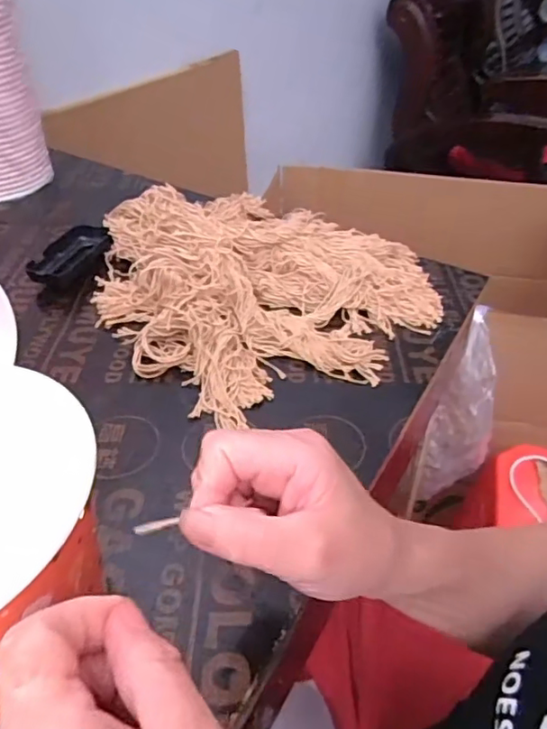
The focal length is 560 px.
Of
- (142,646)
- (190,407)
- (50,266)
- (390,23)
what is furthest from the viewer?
(390,23)

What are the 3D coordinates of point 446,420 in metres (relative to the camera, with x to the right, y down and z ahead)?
(0.268, 0.086, 0.858)

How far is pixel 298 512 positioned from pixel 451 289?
0.432 meters

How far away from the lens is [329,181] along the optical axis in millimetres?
1180

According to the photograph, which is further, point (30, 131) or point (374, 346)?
point (30, 131)

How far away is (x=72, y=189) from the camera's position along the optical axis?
811mm

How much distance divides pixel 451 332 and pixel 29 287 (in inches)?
17.80

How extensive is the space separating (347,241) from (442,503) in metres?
0.655

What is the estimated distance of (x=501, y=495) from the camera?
0.836 meters

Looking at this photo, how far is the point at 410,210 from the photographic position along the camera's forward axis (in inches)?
48.09

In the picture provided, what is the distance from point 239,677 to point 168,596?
0.214 ft

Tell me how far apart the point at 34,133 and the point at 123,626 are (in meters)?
0.759

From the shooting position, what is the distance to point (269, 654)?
33.6cm

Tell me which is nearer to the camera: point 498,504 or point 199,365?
point 199,365

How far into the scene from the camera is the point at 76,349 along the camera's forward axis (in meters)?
0.543

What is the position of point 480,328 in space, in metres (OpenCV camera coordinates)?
(0.297, -0.051, 0.785)

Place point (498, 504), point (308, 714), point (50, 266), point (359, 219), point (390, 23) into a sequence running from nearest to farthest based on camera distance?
point (50, 266), point (308, 714), point (498, 504), point (359, 219), point (390, 23)

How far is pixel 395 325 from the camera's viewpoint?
56.0cm

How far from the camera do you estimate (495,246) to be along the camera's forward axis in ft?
4.109

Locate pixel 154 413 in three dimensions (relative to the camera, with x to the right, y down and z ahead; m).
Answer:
(-0.100, 0.041, 0.480)

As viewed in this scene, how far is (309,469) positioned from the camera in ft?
0.841

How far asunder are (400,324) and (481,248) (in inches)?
31.87

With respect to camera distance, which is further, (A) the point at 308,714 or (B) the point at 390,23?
(B) the point at 390,23
